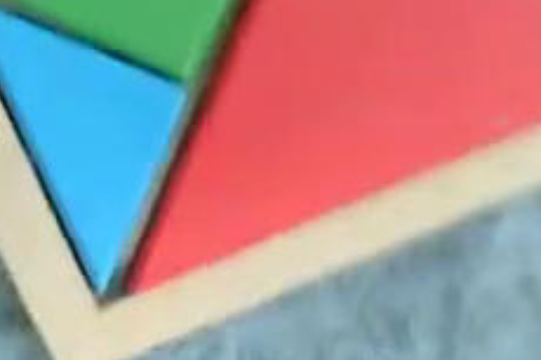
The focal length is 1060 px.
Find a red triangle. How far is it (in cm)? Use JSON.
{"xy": [391, 50], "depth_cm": 16.0}
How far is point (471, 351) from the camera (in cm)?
18.6
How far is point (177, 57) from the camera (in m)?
0.154
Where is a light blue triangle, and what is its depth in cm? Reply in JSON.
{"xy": [95, 116], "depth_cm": 15.5}
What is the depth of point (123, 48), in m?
0.152
